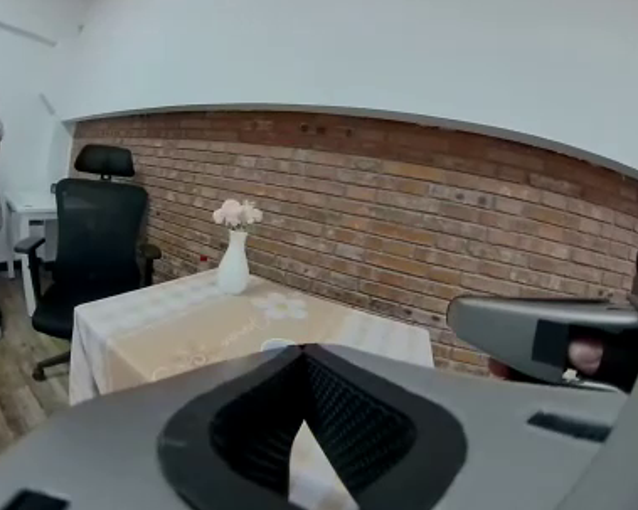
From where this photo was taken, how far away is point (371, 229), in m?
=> 0.971 m
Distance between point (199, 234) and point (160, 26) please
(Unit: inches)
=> 50.6 in
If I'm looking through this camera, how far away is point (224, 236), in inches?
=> 46.2 in
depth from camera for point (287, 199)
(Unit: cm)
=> 105.2 cm
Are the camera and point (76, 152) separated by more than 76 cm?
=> yes
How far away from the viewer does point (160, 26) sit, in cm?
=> 95.8 cm
